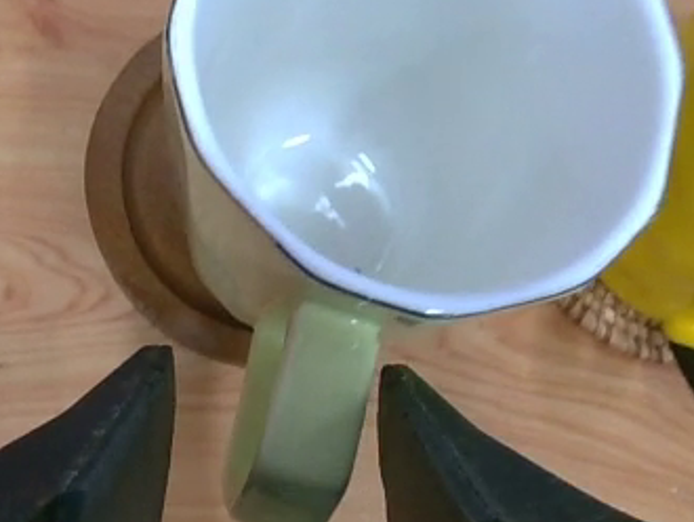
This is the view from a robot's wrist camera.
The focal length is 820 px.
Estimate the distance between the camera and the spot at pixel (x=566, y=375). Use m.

The range from the camera to the spot at pixel (x=566, y=375) is 0.252 meters.

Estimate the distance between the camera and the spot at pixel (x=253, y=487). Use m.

The range from the camera to the spot at pixel (x=253, y=487) is 0.125 meters.

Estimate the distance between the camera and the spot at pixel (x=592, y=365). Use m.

The range from the camera to the spot at pixel (x=592, y=365) is 0.255 meters.

